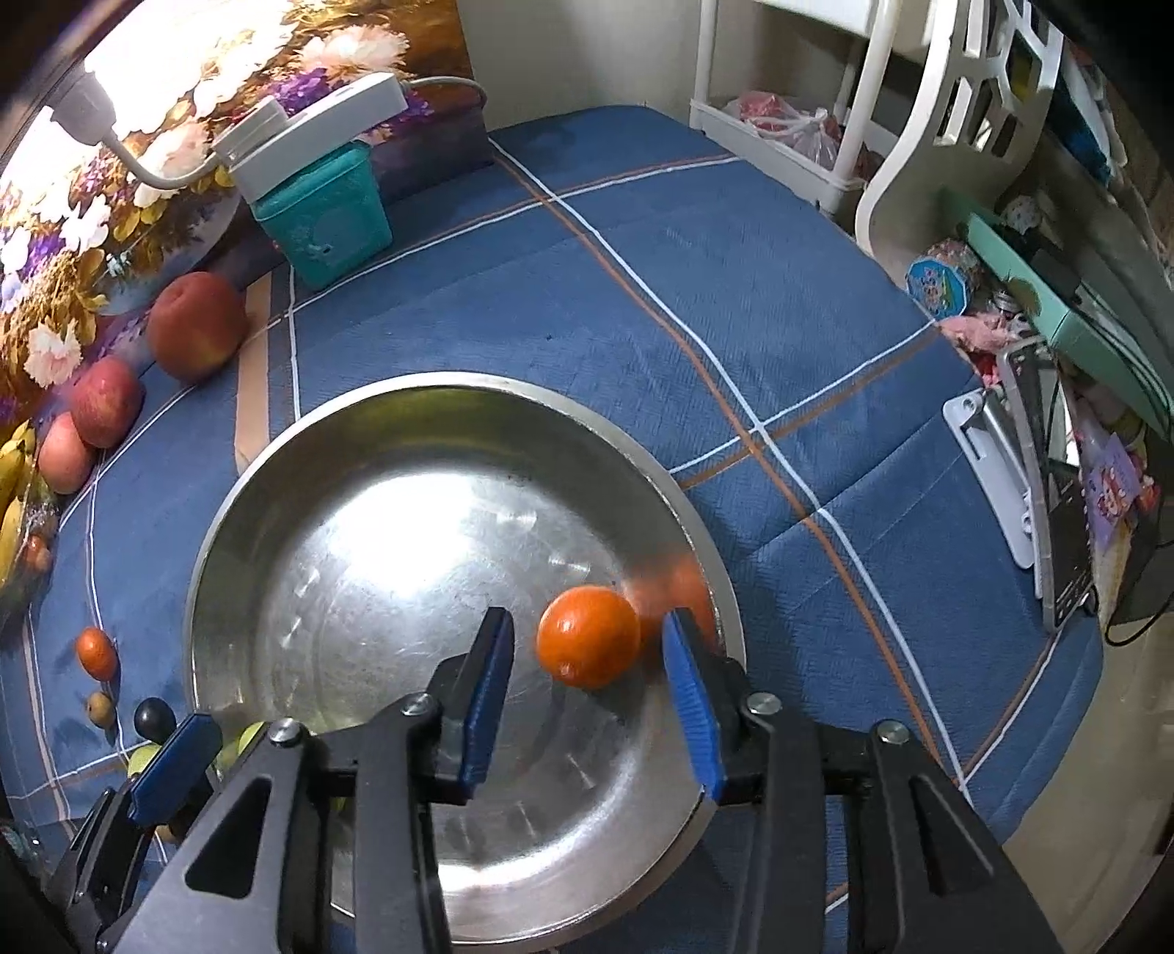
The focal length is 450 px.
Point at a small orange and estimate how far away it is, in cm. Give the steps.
Location: (588, 634)
Edges: (543, 614), (635, 660)
Apparent size = √((635 - 543)² + (660 - 614)²) = 103 px
Actual size ≈ 3.4 cm
Depth = focal length · actual size / apparent size = 450 · 3.4 / 103 = 14.9 cm
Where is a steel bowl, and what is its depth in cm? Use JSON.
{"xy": [422, 501], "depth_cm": 18.9}
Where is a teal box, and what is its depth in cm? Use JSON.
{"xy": [328, 220], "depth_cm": 20.6}
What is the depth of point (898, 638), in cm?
16.1
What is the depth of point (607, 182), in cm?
27.4
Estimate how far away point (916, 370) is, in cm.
21.2
